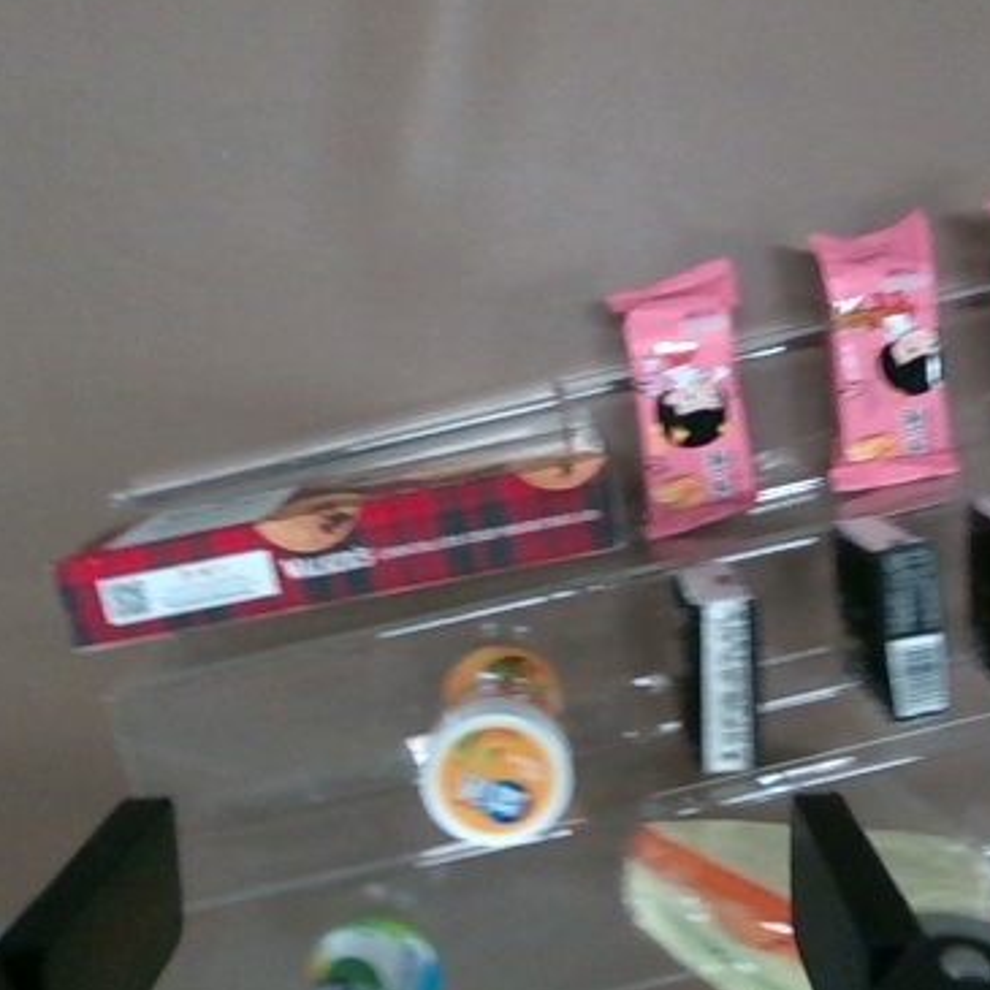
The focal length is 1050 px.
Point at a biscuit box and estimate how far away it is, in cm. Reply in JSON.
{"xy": [272, 551], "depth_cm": 43.6}
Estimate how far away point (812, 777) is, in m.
0.489
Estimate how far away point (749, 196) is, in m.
0.532
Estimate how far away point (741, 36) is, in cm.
52.3
